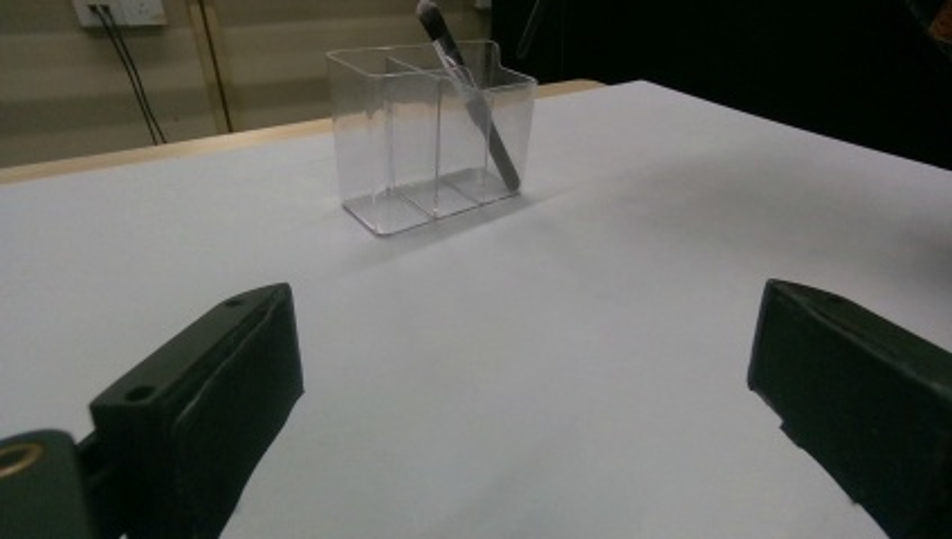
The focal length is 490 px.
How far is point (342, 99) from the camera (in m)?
0.286
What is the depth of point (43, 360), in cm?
21.1
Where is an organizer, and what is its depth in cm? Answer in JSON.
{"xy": [432, 120], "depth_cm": 28.7}
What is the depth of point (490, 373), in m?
0.224
